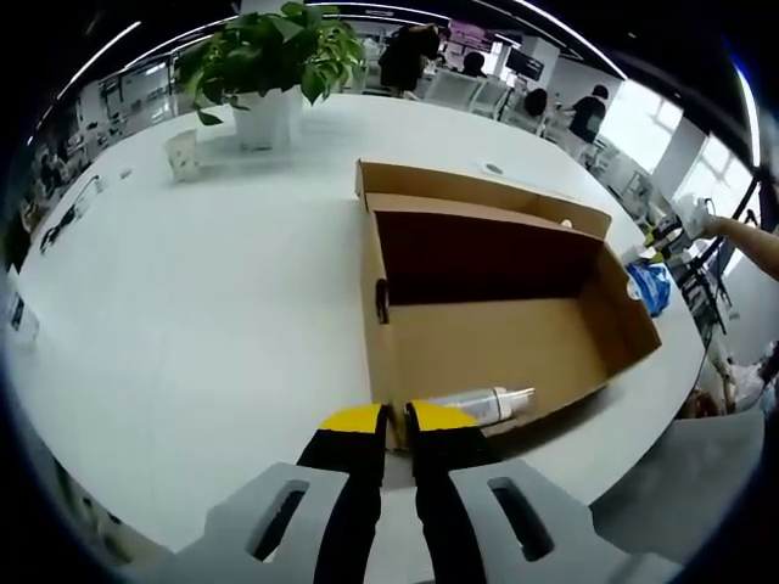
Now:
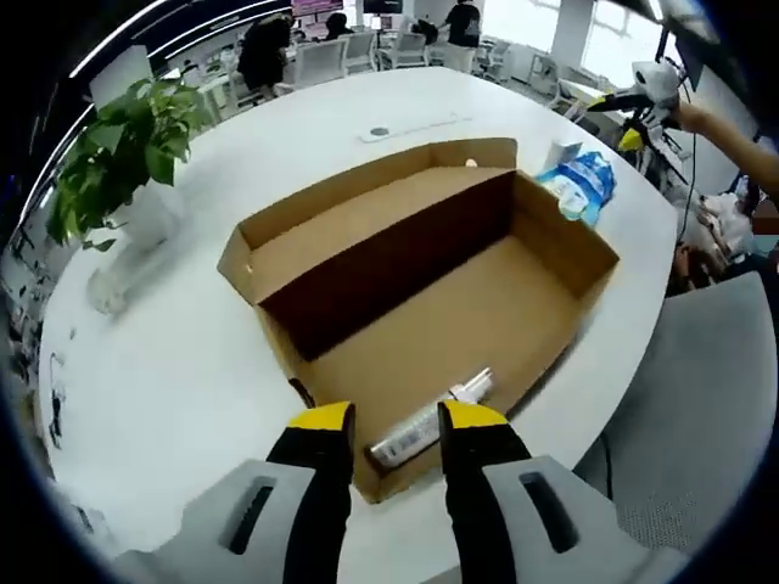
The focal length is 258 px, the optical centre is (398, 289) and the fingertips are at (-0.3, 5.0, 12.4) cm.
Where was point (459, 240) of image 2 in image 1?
[538, 275]
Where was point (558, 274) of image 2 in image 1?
[599, 347]
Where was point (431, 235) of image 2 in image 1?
[524, 253]
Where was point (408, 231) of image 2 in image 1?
[509, 239]
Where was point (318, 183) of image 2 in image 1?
[441, 171]
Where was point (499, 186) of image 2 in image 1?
[587, 249]
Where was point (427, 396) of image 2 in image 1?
[472, 385]
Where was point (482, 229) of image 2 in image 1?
[557, 278]
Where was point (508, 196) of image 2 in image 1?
[588, 260]
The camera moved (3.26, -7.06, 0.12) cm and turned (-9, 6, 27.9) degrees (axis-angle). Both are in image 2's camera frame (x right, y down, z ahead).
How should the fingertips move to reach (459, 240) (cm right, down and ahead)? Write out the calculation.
Same point in image 1: (538, 275)
Lens distortion: too large to triangulate
Depth: about 26.7 cm
Right of the camera: about 6.5 cm
Down from the camera: about -5.2 cm
Offset = (right, down, depth) - fingertips = (6.5, -5.2, 26.7) - (-0.3, 5.0, 12.4) = (6.8, -10.2, 14.3) cm
Is that point where the fingertips would close? no
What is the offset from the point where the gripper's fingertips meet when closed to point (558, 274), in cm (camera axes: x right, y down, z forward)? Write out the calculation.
Same point in image 1: (599, 347)
Lens distortion: too large to triangulate
Depth: about 26.8 cm
Right of the camera: about 19.2 cm
Down from the camera: about -1.8 cm
Offset = (right, down, depth) - fingertips = (19.2, -1.8, 26.8) - (-0.3, 5.0, 12.4) = (19.5, -6.8, 14.4) cm
Is that point where the fingertips would close? no
